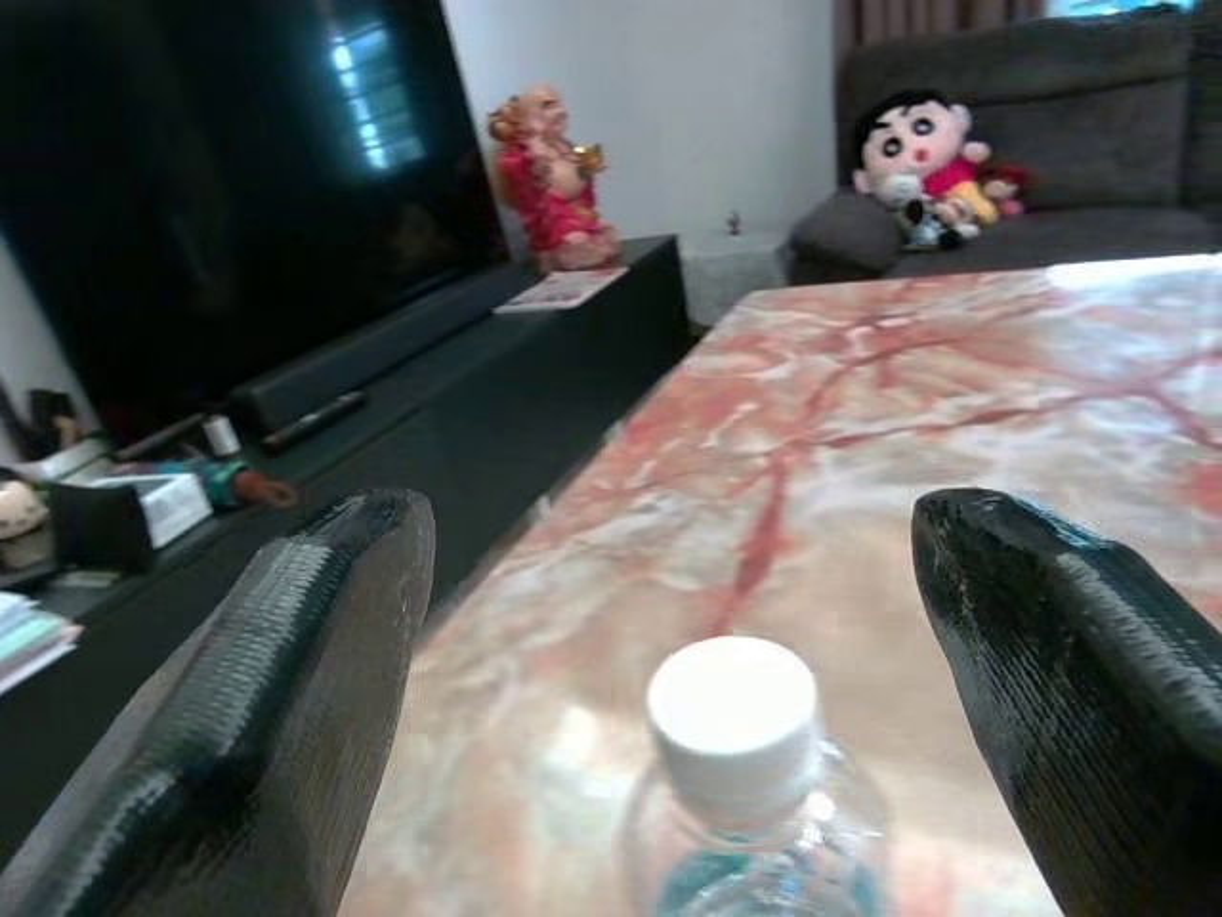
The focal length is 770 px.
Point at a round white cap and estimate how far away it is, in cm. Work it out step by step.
Position in the image: (732, 698)
Edge pixels: (724, 637), (748, 822)
Size in pixels = √((748 - 724)² + (822 - 637)²) = 187 px
Physical size ≈ 3.2 cm
Distance = focal length · physical size / size in pixels = 770 · 3.2 / 187 = 13.2 cm
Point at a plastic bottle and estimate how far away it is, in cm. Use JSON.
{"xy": [757, 820], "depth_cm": 13.0}
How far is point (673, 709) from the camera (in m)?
0.131
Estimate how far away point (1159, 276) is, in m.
0.630
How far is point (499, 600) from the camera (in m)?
0.411
